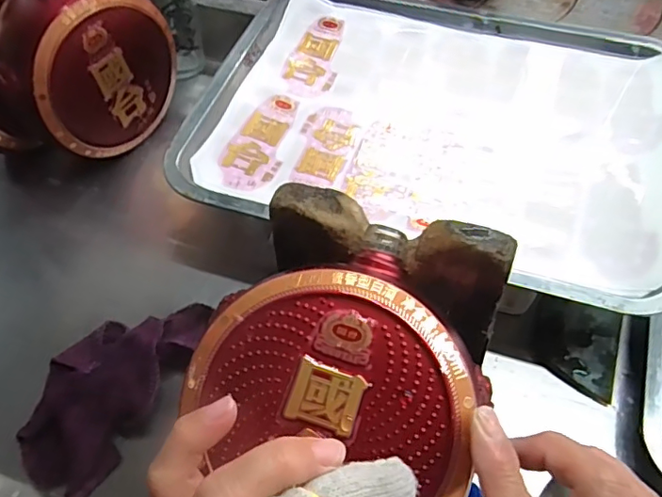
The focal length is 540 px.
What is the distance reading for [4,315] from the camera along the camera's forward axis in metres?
0.409

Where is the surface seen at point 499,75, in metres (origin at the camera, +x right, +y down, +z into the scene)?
(0.135, -0.138, 0.439)

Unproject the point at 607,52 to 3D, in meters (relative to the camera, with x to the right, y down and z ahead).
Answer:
(0.222, -0.157, 0.438)

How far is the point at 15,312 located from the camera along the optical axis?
411 mm

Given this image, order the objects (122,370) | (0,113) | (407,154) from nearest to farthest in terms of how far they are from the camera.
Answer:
(122,370), (407,154), (0,113)

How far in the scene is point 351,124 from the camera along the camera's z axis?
1.384 ft

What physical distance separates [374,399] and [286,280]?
66 mm

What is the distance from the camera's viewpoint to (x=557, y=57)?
1.448 ft

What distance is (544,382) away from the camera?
0.356m

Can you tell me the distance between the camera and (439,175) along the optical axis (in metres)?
0.389

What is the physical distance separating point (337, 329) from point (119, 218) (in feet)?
0.953

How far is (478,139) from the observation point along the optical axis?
40.5 centimetres

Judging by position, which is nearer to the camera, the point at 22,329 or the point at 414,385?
the point at 414,385

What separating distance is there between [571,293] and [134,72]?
0.370 m

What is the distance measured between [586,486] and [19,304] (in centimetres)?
40.1

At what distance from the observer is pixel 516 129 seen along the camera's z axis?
16.06 inches

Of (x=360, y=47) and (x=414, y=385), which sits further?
(x=360, y=47)

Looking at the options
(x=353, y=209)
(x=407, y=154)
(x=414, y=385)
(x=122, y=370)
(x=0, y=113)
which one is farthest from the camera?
(x=0, y=113)

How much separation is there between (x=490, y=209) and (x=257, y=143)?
176 millimetres

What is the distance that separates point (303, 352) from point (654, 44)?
39.0cm

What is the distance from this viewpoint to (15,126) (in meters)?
0.459

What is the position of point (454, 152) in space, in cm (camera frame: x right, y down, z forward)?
(9.1, -7.0, 40.1)

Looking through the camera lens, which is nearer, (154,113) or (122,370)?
(122,370)
